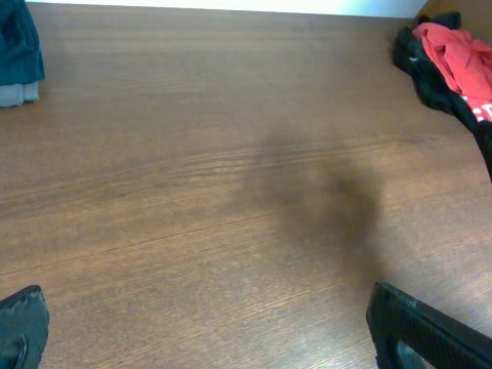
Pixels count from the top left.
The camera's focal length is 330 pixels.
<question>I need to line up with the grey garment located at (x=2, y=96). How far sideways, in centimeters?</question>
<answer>25.3 cm to the left</answer>
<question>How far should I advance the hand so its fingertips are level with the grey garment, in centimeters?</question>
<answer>approx. 33.8 cm</answer>
